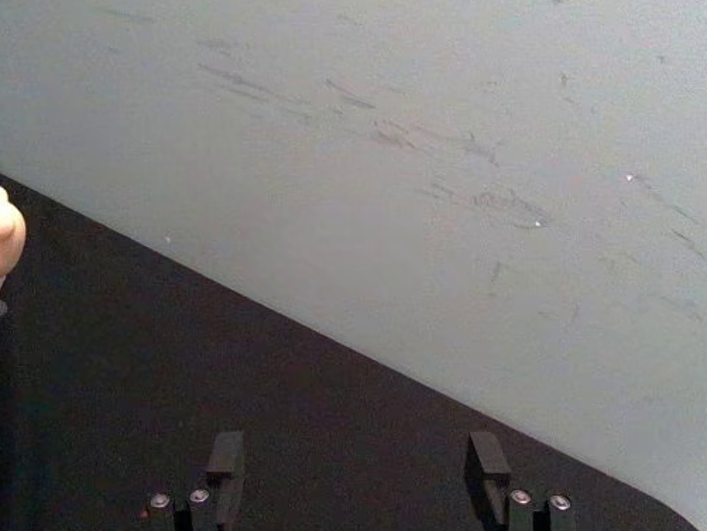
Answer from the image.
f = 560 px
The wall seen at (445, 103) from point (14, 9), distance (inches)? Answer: 14.0 inches.
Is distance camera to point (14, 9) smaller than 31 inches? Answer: Yes.
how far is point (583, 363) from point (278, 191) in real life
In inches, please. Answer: 10.5 inches.
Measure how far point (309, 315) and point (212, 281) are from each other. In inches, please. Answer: 3.4 inches.
